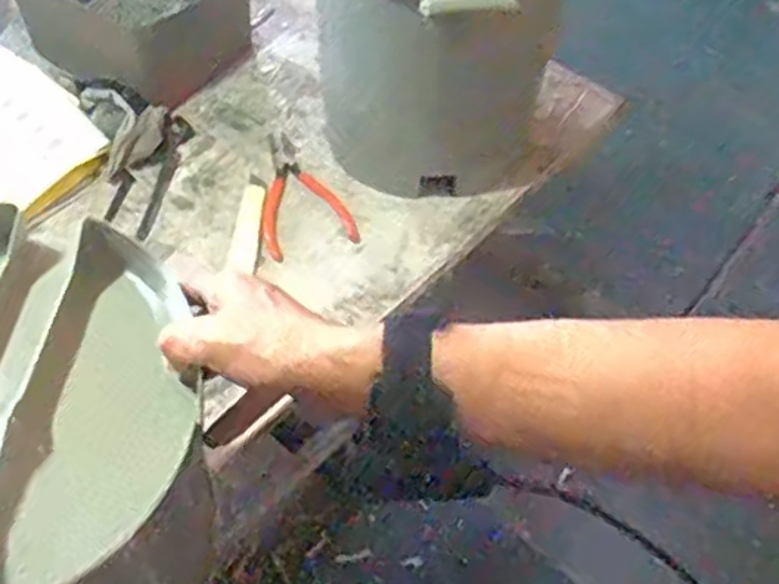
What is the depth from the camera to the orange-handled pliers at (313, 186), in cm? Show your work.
Opposite edges: (280, 135), (280, 263)
Physical size across the view ~ 12.6 cm
Apparent size = 263 - 135 = 128 px
Focal length ~ 840 px
Depth = focal length * physical size / apparent size = 840 * 12.6 / 128 = 82.7 cm
